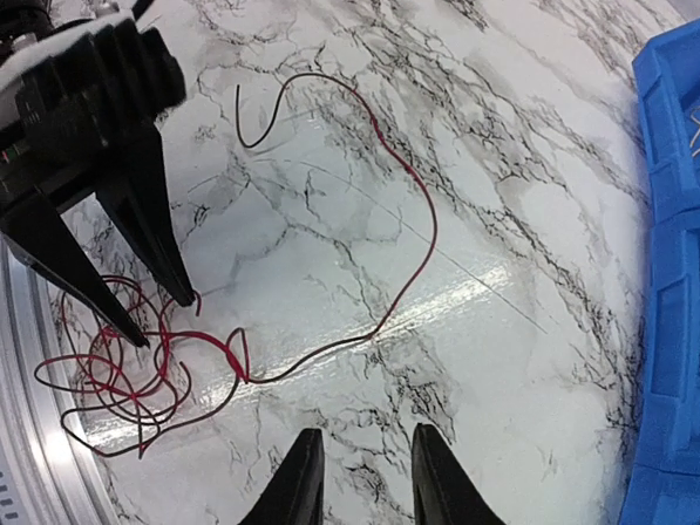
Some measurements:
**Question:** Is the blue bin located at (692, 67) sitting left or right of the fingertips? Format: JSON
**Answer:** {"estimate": "right"}

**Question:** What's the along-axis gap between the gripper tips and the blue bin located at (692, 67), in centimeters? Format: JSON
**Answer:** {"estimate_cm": 21}

